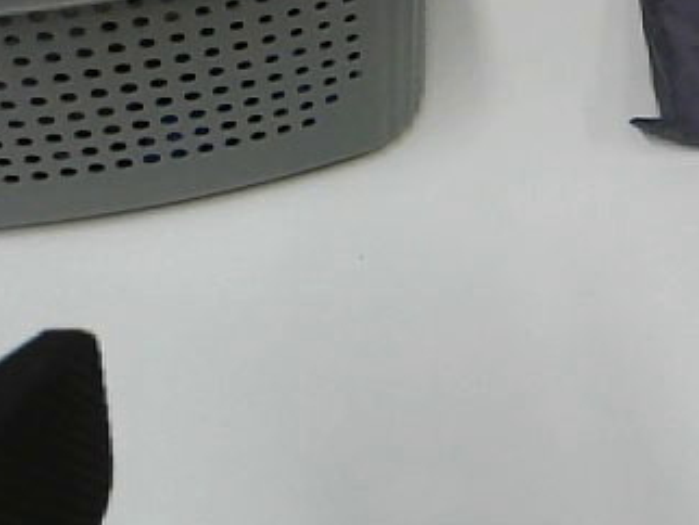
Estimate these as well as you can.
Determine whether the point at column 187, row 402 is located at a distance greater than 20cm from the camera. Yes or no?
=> Yes
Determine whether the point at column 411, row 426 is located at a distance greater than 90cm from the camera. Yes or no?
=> No
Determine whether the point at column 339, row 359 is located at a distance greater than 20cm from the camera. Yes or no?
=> Yes
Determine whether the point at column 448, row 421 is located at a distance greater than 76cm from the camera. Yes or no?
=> No
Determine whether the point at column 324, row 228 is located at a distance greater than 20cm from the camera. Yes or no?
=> Yes
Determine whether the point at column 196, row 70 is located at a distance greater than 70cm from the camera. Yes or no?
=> No
